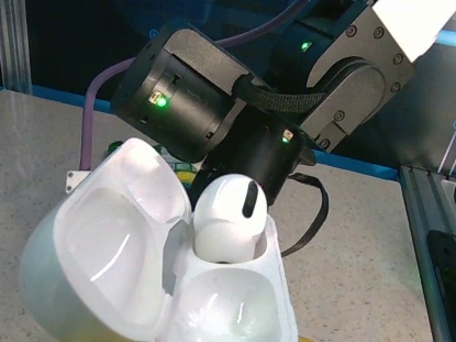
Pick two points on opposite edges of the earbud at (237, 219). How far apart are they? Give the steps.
True span ≈ 1.5 cm
Endpoints: (193, 219), (266, 219)
Span in pixels = 266 - 193 = 73 px
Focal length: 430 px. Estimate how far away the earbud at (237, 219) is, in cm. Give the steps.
Distance = focal length · true span / span in pixels = 430 · 1.5 / 73 = 8.8 cm
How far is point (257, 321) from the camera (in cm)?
6.2
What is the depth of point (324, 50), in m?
0.240
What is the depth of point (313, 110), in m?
0.243
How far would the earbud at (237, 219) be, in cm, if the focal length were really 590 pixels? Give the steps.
Distance = focal length · true span / span in pixels = 590 · 1.5 / 73 = 12.1 cm
